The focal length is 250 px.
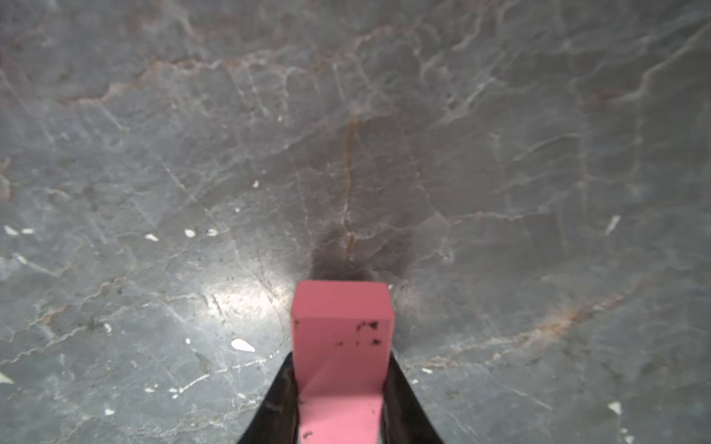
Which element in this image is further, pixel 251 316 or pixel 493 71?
pixel 251 316

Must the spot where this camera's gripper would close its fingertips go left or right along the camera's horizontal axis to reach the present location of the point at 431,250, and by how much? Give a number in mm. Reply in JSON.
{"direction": "right", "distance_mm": 29}

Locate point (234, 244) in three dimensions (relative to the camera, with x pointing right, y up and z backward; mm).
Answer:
(-36, -7, -83)

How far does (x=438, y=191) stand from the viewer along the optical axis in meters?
0.08

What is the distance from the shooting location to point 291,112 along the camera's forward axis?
0.227 ft

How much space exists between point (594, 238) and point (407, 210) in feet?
0.20

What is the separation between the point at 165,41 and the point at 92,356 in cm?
11.8

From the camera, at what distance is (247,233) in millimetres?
82

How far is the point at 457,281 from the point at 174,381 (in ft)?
0.40

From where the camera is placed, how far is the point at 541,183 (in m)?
0.07

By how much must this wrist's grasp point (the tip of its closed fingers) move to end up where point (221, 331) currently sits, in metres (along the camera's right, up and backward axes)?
(-0.047, 0.011, -0.001)

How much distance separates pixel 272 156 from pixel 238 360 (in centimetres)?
7.8

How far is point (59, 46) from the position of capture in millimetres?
65

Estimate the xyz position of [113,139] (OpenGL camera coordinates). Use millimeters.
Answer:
(-67, 23, -73)

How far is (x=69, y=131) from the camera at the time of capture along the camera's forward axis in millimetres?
72

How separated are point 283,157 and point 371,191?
0.03m

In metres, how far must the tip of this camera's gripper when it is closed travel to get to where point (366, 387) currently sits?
0.02

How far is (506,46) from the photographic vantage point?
2.47 inches

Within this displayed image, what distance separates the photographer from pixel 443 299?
8.9cm

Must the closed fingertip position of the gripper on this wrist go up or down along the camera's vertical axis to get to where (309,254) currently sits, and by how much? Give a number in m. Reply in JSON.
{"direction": "up", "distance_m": 0.041}

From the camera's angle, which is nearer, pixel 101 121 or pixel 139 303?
pixel 101 121

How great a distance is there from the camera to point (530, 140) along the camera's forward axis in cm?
7.0

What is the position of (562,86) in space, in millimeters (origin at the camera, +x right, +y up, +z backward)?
(58, 34, -66)

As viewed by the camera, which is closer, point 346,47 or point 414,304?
point 346,47

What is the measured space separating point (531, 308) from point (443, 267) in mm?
38
